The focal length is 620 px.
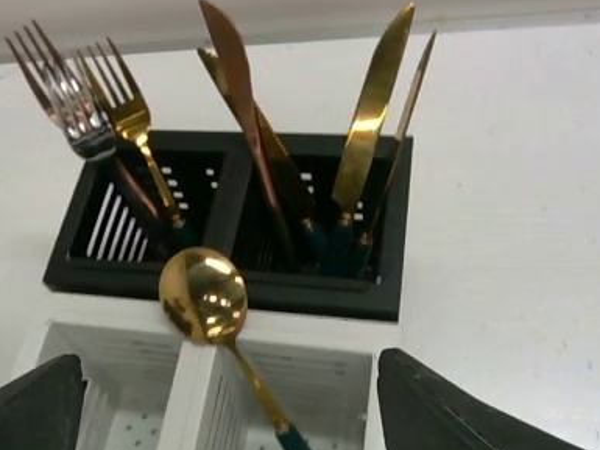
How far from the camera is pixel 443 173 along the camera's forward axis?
48.2 cm

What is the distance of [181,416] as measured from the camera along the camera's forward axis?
26.9 cm

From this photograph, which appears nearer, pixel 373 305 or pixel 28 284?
pixel 373 305

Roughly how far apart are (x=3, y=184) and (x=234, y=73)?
1.020 ft

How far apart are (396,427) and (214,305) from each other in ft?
0.548

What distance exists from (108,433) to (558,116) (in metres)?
0.406

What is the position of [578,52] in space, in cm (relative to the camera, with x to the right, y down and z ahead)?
(22.5, -13.9, 53.1)

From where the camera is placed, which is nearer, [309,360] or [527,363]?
[309,360]

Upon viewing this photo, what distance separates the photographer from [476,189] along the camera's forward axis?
0.471 m

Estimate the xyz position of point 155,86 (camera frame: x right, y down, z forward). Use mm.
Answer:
(-134, -127, 571)

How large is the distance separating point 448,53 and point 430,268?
20.8cm

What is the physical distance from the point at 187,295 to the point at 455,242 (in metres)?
0.233

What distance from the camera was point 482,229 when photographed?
0.452 meters

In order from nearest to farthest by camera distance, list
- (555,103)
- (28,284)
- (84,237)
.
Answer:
(84,237) → (28,284) → (555,103)

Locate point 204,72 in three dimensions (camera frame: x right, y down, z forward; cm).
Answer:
(-8.8, -13.8, 57.2)

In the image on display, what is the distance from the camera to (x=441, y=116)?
512mm

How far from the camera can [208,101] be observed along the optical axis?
0.552 m

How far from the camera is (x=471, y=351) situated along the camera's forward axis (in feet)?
1.329

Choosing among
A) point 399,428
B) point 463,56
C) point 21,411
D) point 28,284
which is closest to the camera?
point 21,411

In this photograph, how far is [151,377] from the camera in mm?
343

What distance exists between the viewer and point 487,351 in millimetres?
404

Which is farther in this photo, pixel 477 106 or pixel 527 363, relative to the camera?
pixel 477 106

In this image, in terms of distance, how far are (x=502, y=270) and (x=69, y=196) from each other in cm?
34.8
